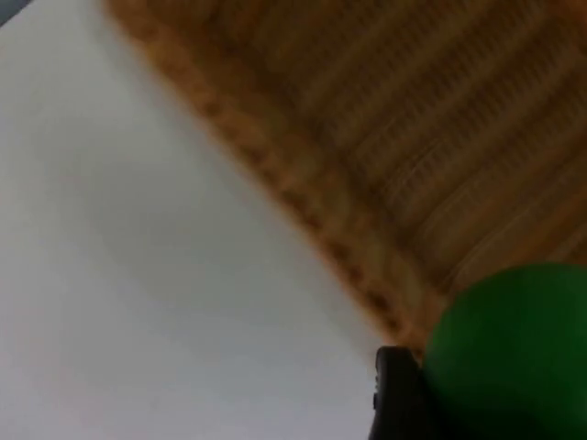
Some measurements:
<question>How far does the spot at pixel (228, 171) lie from the point of view of this shot (millimeters)?</question>
<answer>281 mm</answer>
<question>Give me the depth of the spot at pixel (360, 113). I need it in millimeters.</question>
<answer>268 mm</answer>
<question>Can you tell how far the spot at pixel (227, 225) is from the camera (millimeters)?</question>
<answer>278 mm</answer>
<question>the depth at the spot at pixel (440, 49) (millimeters)?</question>
<answer>269 mm</answer>
